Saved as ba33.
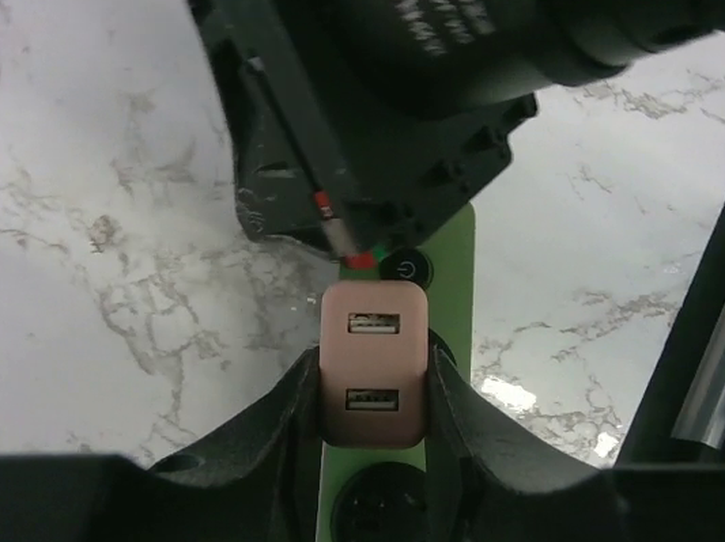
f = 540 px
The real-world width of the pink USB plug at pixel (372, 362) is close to 1.0 in.
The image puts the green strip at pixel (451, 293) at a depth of 6.9 in.
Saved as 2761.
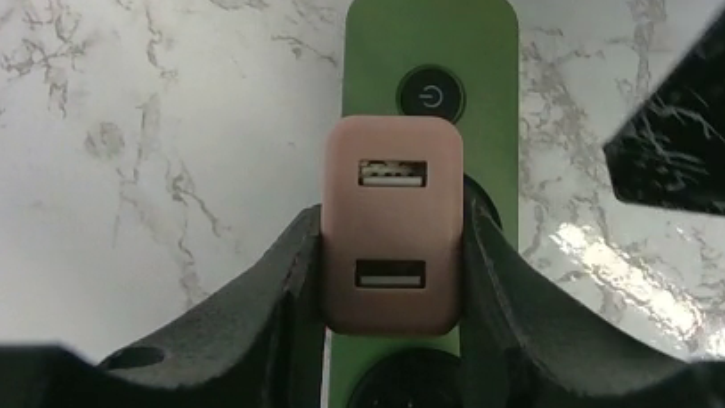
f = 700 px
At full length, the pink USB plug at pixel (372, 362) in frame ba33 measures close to 1.5 in.
